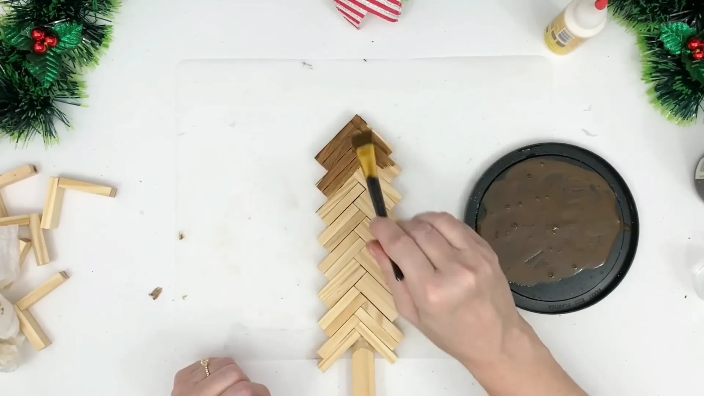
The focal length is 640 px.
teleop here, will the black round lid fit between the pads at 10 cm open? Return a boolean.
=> false
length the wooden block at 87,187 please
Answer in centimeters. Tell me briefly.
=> close to 5.0 cm
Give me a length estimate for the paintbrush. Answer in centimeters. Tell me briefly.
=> It measures roughly 11.0 cm.
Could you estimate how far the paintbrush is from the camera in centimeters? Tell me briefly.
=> I'd say 45.6 cm.
